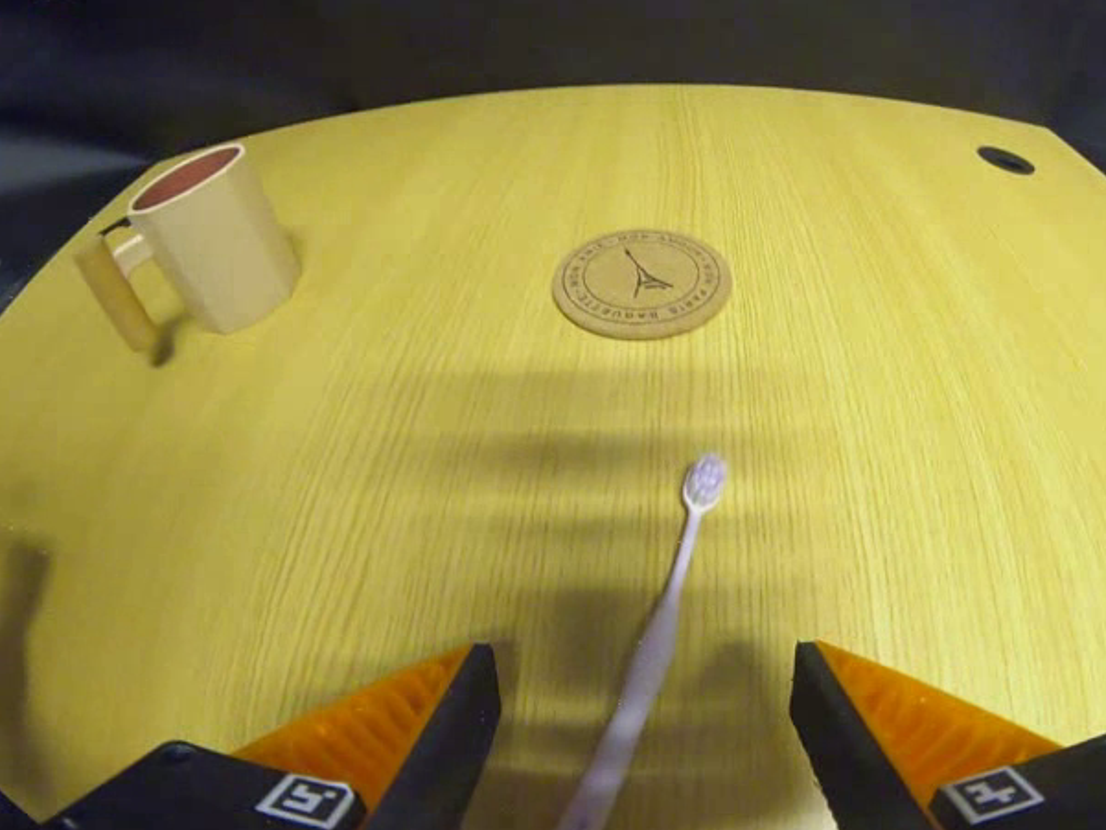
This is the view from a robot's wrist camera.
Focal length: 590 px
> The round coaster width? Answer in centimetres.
9.5 cm
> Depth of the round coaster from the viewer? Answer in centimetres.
31.6 cm
